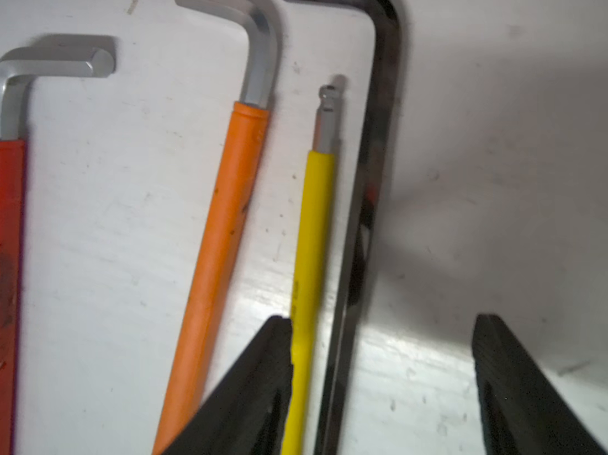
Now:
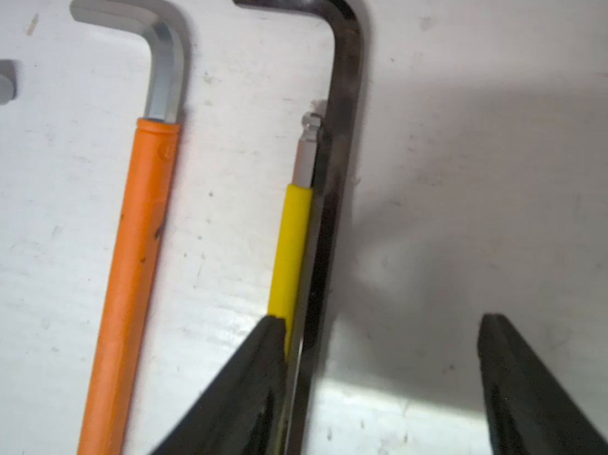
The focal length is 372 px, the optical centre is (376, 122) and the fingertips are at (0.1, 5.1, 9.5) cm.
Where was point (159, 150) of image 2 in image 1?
[252, 132]
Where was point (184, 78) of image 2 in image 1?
[276, 67]
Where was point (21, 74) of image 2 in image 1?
[120, 50]
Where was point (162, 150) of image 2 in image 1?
[254, 133]
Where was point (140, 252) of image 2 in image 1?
[229, 225]
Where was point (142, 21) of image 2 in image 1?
[241, 10]
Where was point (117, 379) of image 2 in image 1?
[204, 335]
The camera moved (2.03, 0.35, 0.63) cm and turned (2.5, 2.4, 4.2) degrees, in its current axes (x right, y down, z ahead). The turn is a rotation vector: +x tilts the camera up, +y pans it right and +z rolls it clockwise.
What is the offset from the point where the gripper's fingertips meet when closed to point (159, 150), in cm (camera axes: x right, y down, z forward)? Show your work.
In image 1: (252, 132)
Lens distortion: small
Without the rotation = (252, 132) rotated by (-2.5, -2.4, -4.2) degrees = (236, 158)
Disparity in x = 236 - 159 = 77 px
Pixels from centre = 236 - 376 = -140 px
Depth = (focal length * move right - pixels from centre * move ahead) / disparity = (372 * 2.03 - (-140) * 0.63) / 77 = (755.16 - (-88.2)) / 77 = 843.36 / 77 = 11.0 cm
Right of the camera = (x - centre x) * depth / focal length = (159 - 376) * 11.0 / 372 = -6.4 cm
Down from the camera = (y - centre y) * depth / focal length = (150 - 122) * 11.0 / 372 = 0.8 cm
From the fingertips = (right, down, depth) - fingertips = (-6.4, 0.8, 11.0) - (0.1, 5.1, 9.5) = (-6.5, -4.3, 1.5) cm
Between the fingers? no
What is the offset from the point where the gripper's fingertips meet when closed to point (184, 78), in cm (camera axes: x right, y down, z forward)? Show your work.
In image 1: (276, 67)
Lens distortion: small
Without the rotation = (276, 67) rotated by (-2.5, -2.4, -4.2) degrees = (256, 91)
Disparity in x = 256 - 184 = 72 px
Pixels from centre = 256 - 376 = -120 px
Depth = (focal length * move right - pixels from centre * move ahead) / disparity = (372 * 2.03 - (-120) * 0.63) / 72 = (755.16 - (-75.6)) / 72 = 830.76 / 72 = 11.5 cm
Right of the camera = (x - centre x) * depth / focal length = (184 - 376) * 11.5 / 372 = -5.9 cm
Down from the camera = (y - centre y) * depth / focal length = (78 - 122) * 11.5 / 372 = -1.4 cm
From the fingertips = (right, down, depth) - fingertips = (-5.9, -1.4, 11.5) - (0.1, 5.1, 9.5) = (-6.0, -6.5, 2.0) cm
Between the fingers? no
